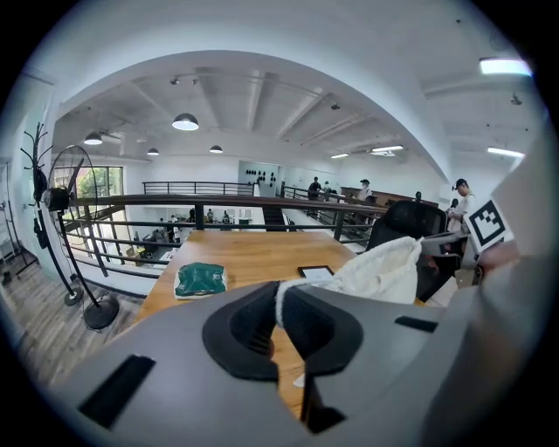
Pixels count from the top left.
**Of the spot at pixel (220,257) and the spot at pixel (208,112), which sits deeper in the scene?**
The spot at pixel (208,112)

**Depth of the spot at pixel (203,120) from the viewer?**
389 centimetres

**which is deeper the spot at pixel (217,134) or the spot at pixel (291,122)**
The spot at pixel (217,134)

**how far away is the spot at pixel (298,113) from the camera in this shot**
357 centimetres

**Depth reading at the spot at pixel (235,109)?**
364 centimetres

